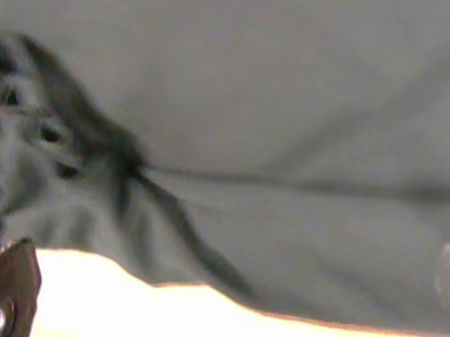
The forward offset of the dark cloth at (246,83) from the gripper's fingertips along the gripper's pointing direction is 0.179 m.
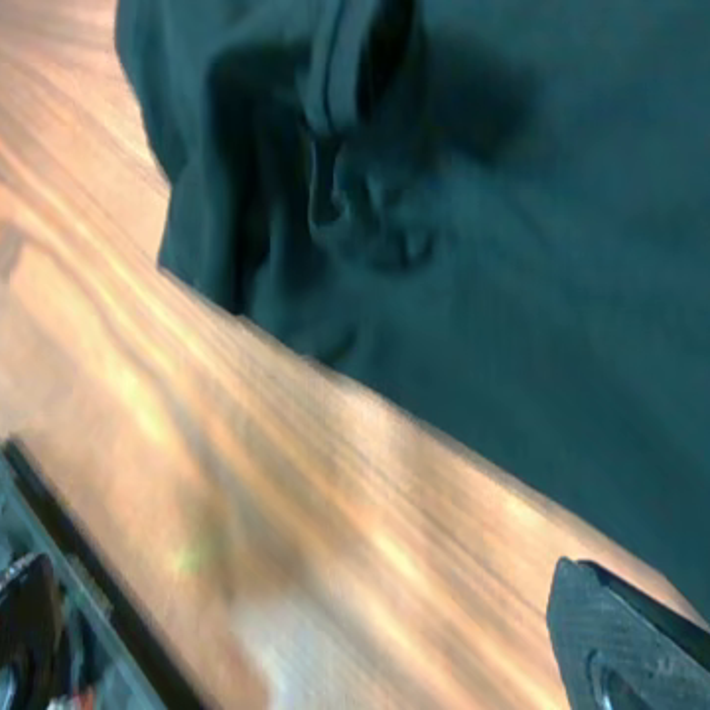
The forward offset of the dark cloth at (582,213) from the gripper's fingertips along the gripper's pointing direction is 0.130 m.
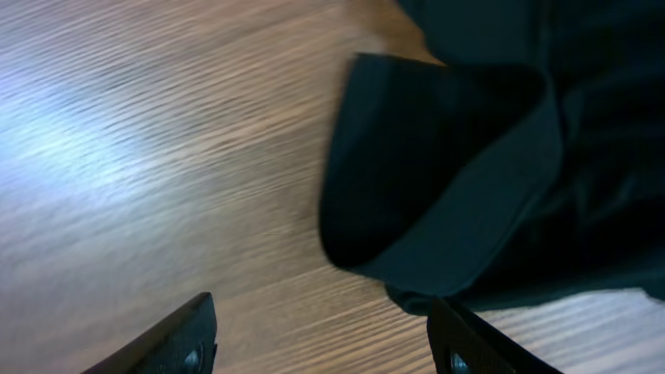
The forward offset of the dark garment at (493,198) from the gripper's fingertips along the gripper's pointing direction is 0.098 m.
